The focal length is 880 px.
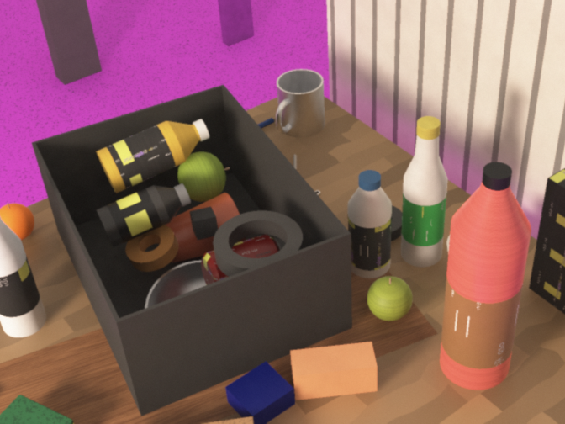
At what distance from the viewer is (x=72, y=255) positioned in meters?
1.26

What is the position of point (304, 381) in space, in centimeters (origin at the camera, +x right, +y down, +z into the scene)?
(2.7, 20.8, 107.6)

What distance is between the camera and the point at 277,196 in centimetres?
127.6

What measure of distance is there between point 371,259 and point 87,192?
0.45m

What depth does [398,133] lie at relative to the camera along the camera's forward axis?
5.222 ft

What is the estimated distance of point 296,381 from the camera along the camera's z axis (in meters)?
1.07

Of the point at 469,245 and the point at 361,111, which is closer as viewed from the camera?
the point at 469,245

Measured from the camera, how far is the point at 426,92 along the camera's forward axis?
147.1 cm

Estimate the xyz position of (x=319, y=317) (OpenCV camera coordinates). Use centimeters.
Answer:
(4.7, 13.7, 114.0)

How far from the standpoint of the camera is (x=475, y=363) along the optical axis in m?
1.06

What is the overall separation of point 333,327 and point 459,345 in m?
0.18

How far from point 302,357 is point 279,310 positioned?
6.5cm

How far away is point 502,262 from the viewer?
953 millimetres

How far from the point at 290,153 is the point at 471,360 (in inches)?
22.10

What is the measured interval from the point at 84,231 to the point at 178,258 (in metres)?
0.20

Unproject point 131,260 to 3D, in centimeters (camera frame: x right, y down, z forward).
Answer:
(-20.5, 6.6, 119.9)

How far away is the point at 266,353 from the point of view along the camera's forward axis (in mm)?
1133

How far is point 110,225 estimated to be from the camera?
3.867 feet

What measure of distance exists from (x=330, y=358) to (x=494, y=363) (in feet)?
0.66
